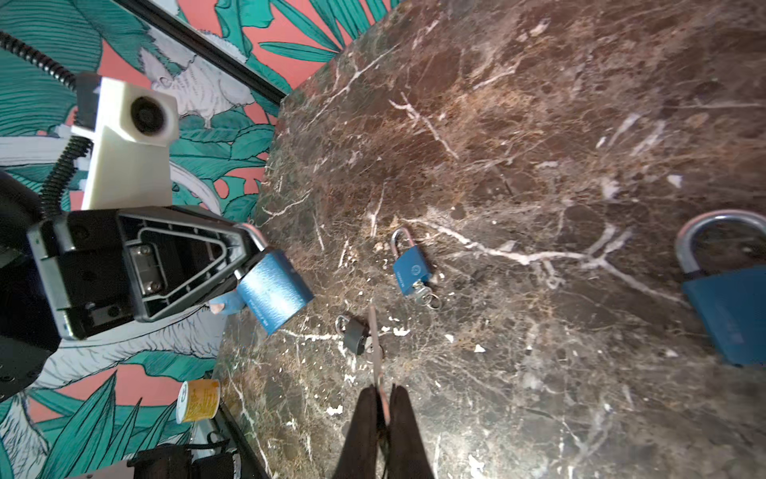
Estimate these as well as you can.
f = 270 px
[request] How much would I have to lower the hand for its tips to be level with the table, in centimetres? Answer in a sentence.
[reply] The tool tip's height over the table is 15.2 cm.
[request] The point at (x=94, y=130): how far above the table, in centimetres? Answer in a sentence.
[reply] Relative to the table, the height of the point at (x=94, y=130) is 25.3 cm.
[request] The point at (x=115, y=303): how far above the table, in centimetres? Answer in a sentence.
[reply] The point at (x=115, y=303) is 22.1 cm above the table.
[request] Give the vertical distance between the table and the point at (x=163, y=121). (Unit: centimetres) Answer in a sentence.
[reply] Relative to the table, the height of the point at (x=163, y=121) is 22.5 cm.
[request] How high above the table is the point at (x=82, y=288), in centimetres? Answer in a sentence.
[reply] Measured up from the table, the point at (x=82, y=288) is at 23.7 cm.
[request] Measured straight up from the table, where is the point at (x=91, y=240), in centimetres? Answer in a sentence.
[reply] Measured up from the table, the point at (x=91, y=240) is at 23.9 cm.
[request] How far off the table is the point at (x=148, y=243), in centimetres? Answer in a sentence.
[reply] Measured up from the table, the point at (x=148, y=243) is at 21.5 cm.
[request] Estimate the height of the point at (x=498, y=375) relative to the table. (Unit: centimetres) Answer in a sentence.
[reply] Relative to the table, the height of the point at (x=498, y=375) is 0.0 cm.
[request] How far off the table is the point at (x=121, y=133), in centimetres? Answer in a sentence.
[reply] Measured up from the table, the point at (x=121, y=133) is at 24.1 cm.
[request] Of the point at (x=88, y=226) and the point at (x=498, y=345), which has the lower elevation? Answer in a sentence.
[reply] The one that's lower is the point at (x=498, y=345).
